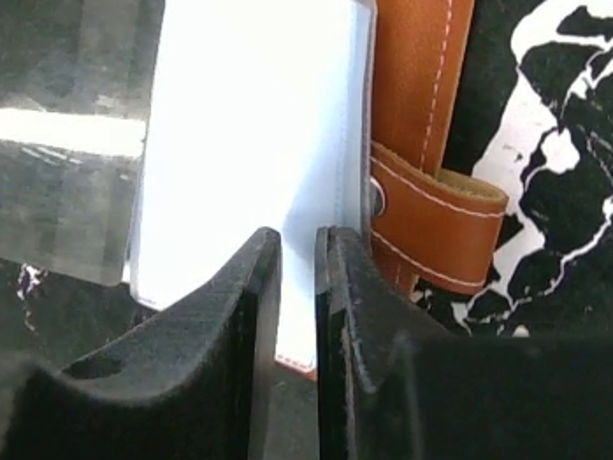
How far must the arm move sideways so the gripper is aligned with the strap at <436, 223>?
2.9cm right.

